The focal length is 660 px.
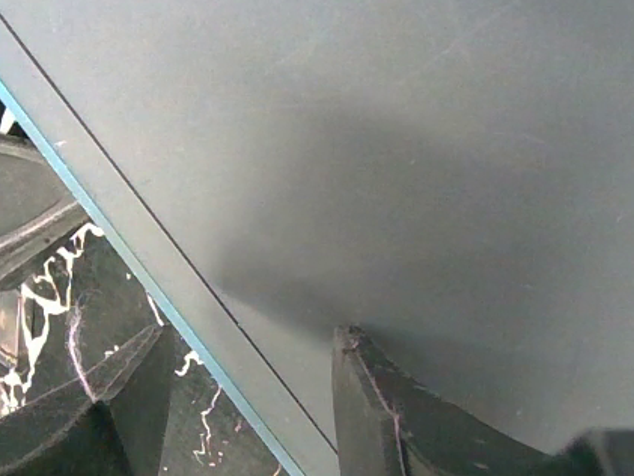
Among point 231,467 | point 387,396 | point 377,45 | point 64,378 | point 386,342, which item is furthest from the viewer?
point 64,378

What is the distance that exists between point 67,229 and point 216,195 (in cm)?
8.4

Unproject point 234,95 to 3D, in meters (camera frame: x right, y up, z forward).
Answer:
(-0.019, 0.031, 0.145)

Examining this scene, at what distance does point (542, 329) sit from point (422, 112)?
0.163 ft

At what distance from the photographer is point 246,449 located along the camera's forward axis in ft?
0.821

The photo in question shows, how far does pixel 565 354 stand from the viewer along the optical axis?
132 millimetres

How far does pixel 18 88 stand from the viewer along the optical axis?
171mm

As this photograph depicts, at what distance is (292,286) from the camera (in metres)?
0.155

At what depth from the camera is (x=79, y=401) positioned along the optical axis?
93 mm

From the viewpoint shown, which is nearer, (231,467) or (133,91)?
(133,91)

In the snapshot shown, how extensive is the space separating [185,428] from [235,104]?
0.164 m

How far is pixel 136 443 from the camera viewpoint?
0.353 ft

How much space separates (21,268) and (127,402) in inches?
6.09

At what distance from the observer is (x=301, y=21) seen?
0.133m

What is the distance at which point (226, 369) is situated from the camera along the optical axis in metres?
0.173

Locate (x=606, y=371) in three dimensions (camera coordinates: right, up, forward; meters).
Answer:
(0.057, -0.026, 0.130)

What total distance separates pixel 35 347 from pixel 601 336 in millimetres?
250

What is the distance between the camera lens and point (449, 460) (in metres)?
0.071

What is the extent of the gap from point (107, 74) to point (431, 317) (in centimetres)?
9.6

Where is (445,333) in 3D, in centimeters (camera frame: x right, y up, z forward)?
(2.7, -2.1, 14.2)

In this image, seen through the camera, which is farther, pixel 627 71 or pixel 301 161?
pixel 301 161

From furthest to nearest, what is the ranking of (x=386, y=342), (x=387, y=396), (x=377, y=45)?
(x=386, y=342) → (x=377, y=45) → (x=387, y=396)

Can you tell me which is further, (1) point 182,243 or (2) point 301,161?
(1) point 182,243
